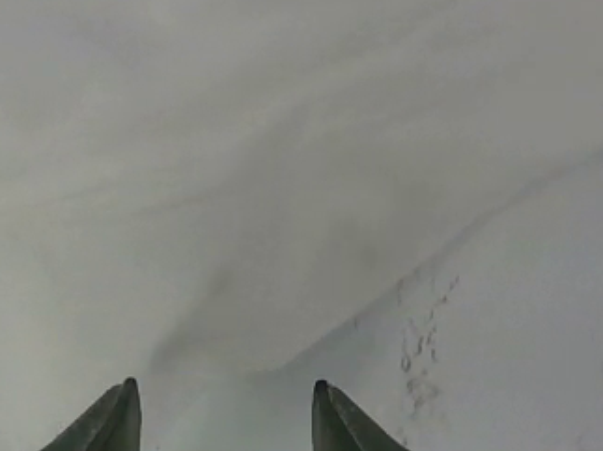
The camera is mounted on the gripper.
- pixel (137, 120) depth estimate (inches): 6.8
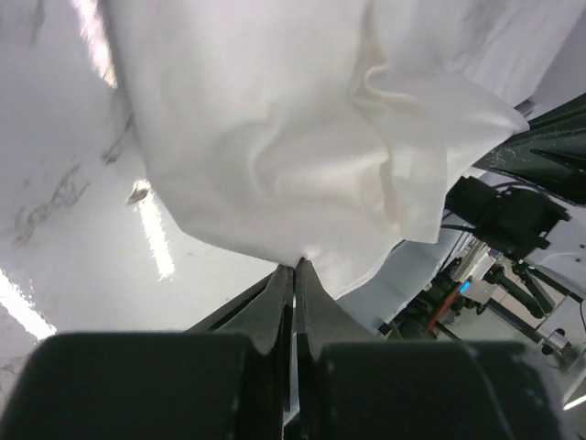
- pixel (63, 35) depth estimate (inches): 4.4
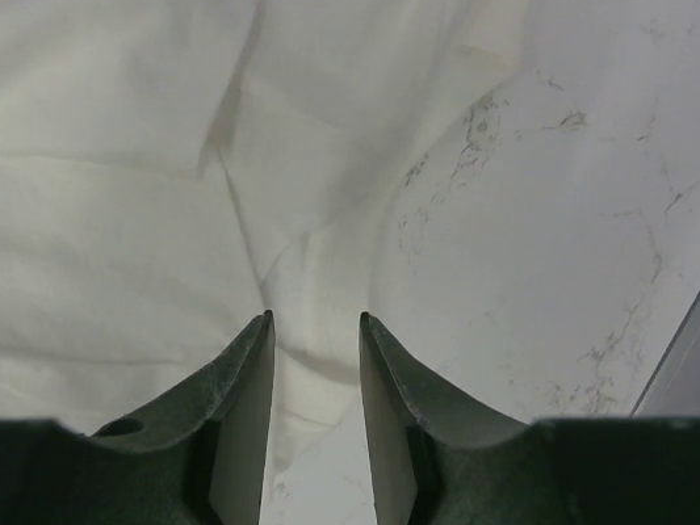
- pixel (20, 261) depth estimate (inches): 7.1
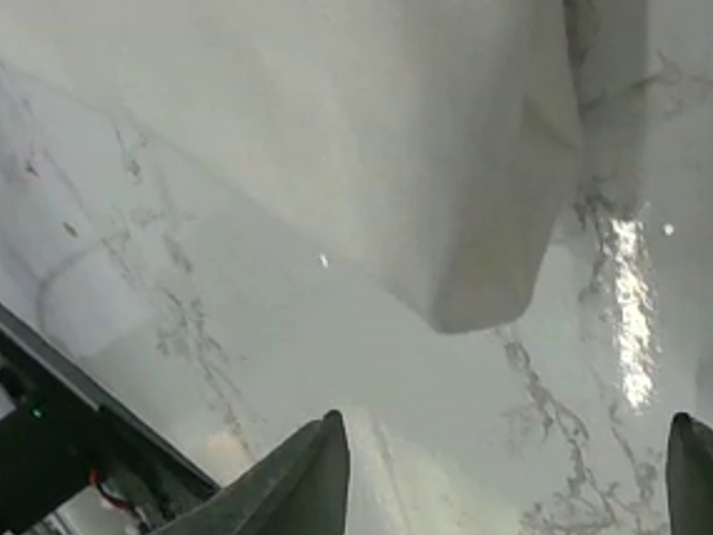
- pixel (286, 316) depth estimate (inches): 10.3
